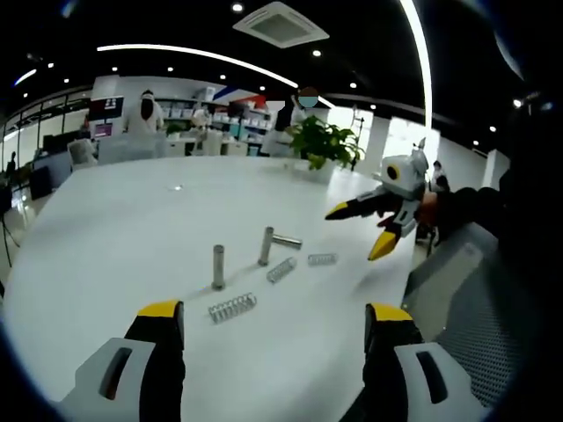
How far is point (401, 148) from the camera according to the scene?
365.2cm

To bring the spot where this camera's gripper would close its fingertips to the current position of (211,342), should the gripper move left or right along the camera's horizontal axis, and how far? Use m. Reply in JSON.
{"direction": "left", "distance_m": 0.068}

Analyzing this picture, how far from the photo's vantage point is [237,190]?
22.22 inches

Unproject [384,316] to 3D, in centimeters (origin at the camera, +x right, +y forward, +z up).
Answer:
(5.9, 8.2, -5.6)

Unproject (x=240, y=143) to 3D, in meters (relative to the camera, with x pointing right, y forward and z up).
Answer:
(-0.697, 3.064, 1.303)

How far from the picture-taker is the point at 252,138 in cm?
414.1

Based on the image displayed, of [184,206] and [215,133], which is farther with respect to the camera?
[215,133]

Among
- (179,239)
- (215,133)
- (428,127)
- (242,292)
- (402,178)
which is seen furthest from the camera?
(428,127)

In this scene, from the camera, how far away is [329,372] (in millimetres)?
126

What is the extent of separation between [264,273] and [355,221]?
0.36 m

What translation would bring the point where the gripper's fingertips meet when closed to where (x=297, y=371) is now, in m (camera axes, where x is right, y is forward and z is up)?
(0.013, 0.010, -0.081)

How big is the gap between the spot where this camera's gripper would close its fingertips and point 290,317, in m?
0.09

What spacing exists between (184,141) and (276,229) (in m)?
2.67

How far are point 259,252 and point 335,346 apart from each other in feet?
0.59

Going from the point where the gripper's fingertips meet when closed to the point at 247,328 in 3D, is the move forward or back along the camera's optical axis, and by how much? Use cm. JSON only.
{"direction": "forward", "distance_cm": 4.8}

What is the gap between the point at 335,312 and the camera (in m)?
0.20

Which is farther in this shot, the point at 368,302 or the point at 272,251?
the point at 272,251

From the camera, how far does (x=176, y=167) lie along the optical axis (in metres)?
0.72

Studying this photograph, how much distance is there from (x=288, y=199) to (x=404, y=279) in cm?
39.7

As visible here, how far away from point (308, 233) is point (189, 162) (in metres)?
0.79

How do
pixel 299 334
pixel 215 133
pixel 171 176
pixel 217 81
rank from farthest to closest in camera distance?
pixel 217 81, pixel 215 133, pixel 171 176, pixel 299 334

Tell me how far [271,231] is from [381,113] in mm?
5245

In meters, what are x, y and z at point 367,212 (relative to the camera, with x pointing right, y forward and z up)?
(0.162, 0.321, 0.010)

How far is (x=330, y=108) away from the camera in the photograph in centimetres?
474.3

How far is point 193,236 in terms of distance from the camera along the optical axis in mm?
291

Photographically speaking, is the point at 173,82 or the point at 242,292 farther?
the point at 173,82

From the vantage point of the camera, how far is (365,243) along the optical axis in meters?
0.38
